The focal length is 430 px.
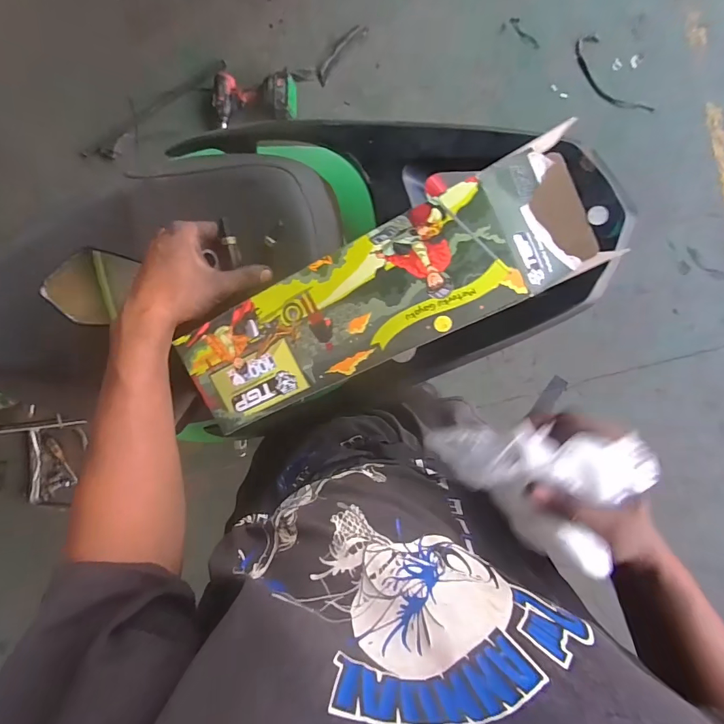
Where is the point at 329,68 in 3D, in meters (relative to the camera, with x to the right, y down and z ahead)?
(-0.093, -0.843, 1.227)

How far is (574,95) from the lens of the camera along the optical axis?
1174mm

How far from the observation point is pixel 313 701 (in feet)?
0.620

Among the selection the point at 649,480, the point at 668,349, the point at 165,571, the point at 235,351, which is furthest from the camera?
the point at 668,349

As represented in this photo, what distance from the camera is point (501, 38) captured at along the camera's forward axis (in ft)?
3.906

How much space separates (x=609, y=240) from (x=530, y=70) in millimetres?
1081

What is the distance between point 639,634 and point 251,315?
41.1cm

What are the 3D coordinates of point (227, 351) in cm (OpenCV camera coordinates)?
(-12.2, -1.0, 38.6)

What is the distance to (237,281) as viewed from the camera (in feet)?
1.381

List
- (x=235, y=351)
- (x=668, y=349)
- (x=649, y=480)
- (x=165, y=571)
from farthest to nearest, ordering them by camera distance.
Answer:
(x=668, y=349)
(x=235, y=351)
(x=165, y=571)
(x=649, y=480)

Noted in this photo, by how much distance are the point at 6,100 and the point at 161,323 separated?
1.523 m

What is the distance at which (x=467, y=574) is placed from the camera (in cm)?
27.4

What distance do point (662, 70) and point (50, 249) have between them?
147.2 cm

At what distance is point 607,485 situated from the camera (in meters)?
0.284

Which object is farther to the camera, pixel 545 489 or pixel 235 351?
pixel 235 351

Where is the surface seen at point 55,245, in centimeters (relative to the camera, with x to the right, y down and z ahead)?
(-45.0, -17.1, 62.5)

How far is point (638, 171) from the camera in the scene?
121.2 centimetres

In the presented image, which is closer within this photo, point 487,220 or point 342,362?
point 487,220

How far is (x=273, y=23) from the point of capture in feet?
4.051

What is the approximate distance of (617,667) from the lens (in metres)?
0.215

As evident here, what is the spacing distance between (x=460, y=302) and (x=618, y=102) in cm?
124.1

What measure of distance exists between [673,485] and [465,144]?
1323 millimetres

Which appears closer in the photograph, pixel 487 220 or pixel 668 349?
pixel 487 220
